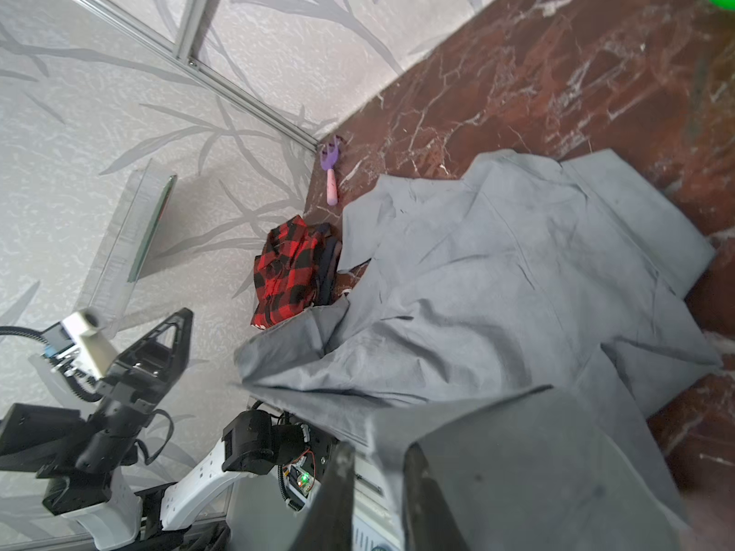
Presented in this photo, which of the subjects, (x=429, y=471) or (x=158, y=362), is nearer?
(x=429, y=471)

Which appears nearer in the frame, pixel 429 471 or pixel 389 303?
pixel 429 471

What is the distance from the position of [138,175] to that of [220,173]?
0.183 meters

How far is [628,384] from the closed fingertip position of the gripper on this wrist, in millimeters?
267

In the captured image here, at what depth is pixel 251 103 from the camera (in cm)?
90.1

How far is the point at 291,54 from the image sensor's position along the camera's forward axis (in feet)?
2.466

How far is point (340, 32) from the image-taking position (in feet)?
2.229

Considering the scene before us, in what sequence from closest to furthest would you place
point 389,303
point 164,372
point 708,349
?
point 708,349 → point 164,372 → point 389,303

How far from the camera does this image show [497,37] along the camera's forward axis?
1.644 feet

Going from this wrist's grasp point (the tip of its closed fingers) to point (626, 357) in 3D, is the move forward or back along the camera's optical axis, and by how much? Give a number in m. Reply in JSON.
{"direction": "forward", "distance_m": 0.161}

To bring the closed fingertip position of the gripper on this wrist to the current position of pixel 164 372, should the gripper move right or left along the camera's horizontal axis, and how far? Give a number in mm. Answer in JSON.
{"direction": "left", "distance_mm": 247}

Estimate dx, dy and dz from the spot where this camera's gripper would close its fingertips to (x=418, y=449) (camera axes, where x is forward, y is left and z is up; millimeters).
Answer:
(-8, -13, 5)

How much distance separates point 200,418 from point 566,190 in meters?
0.888

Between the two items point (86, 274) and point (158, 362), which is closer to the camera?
point (158, 362)

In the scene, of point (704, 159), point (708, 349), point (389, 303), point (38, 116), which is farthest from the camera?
point (38, 116)

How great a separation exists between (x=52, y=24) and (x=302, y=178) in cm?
60.0

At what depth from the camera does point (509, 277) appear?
365 millimetres

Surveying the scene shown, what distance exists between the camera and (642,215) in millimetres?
278

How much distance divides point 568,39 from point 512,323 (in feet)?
1.180

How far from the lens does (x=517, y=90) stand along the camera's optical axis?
447mm

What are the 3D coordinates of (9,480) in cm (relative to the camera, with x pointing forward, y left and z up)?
(57.6, 65.4, -35.2)

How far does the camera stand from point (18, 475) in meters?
0.584

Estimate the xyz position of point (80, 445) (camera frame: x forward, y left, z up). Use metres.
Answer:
(0.367, 0.335, -0.186)

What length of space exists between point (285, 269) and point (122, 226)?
0.377 metres

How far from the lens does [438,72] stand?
0.599m

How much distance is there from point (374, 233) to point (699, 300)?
44.7 centimetres

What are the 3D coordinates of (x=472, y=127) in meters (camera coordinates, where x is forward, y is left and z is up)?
(0.495, -0.168, 0.222)
